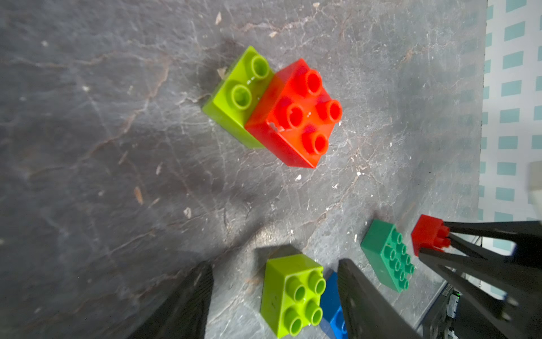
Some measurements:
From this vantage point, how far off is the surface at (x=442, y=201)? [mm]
Approximately 311mm.

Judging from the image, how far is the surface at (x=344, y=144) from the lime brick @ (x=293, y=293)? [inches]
Approximately 4.3in.

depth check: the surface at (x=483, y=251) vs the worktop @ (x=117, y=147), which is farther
The surface at (x=483, y=251).

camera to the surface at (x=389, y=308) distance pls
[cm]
Approximately 6.4cm.

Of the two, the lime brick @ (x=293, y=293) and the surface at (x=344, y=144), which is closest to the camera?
The lime brick @ (x=293, y=293).

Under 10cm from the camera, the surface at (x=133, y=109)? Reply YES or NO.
YES.

